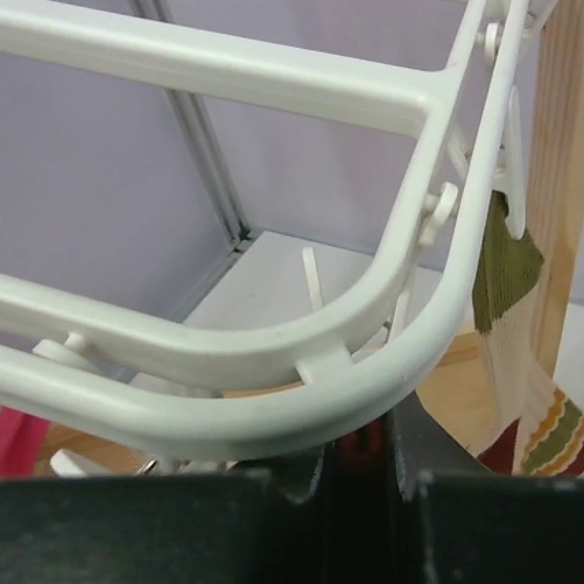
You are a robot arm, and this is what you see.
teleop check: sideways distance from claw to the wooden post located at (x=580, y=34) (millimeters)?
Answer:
98 mm right
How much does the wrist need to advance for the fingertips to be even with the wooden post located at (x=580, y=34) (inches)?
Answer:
approximately 6.4 in
